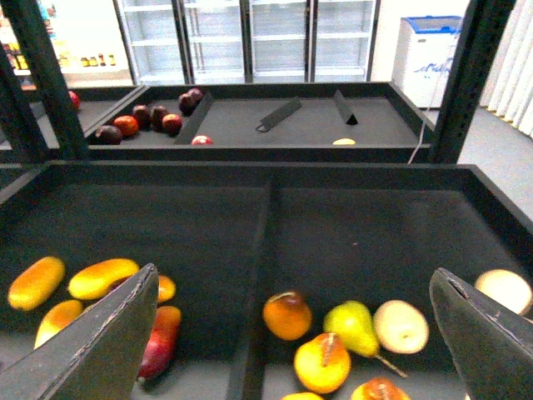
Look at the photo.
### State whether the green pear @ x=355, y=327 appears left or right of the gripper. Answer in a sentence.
With respect to the fingers, the green pear @ x=355, y=327 is located on the right.

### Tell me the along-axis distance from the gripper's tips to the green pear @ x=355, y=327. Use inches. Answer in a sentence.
The forward distance from the fingertips along the gripper's axis to the green pear @ x=355, y=327 is 10.4 in.

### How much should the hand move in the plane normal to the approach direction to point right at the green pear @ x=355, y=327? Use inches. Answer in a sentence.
It's 4.9 in to the right and 13.5 in down in the gripper's frame.

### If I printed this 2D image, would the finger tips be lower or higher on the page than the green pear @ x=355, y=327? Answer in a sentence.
The finger tips are higher in the 2D image.

